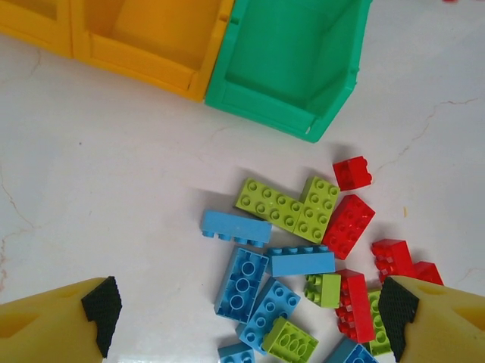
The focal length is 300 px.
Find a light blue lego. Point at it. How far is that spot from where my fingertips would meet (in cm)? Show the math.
Where the fingertips would meet: pixel (247, 291), depth: about 9.4 cm
Light blue lego: pixel (248, 231), depth: about 27.7 cm
Ahead = object depth - fingertip depth = 27.7 - 9.4 = 18.3 cm
Right of the fingertips: about 0.3 cm
Down from the fingertips: about 1.2 cm
Distance = sqrt(ahead^2 + right^2 + down^2) = sqrt(18.3^2 + 0.3^2 + 1.2^2) = 18.3 cm
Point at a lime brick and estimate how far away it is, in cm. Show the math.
Position in the image: (258, 200)
Edge pixels: (241, 191), (298, 218)
Size in pixels = sqrt((298 - 241)^2 + (218 - 191)^2) = 63 px
Real size: about 6.4 cm
Depth = focal length * real size / size in pixels = 300 * 6.4 / 63 = 30.5 cm
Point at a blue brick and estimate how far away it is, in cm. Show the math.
Position in the image: (276, 302)
Edge pixels: (248, 344), (286, 287)
Size in pixels = sqrt((286 - 248)^2 + (344 - 287)^2) = 69 px
Real size: about 6.2 cm
Depth = focal length * real size / size in pixels = 300 * 6.2 / 69 = 27.0 cm
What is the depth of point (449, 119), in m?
0.380
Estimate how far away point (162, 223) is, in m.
0.291
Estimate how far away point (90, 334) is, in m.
0.079
